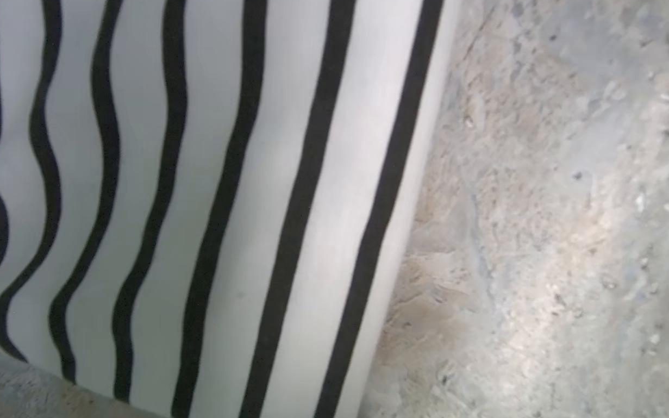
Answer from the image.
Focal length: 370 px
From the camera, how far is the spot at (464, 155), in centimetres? 10.0 cm
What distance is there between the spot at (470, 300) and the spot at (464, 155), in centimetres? 3.8 cm
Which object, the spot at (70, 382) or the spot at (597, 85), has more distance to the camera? the spot at (70, 382)
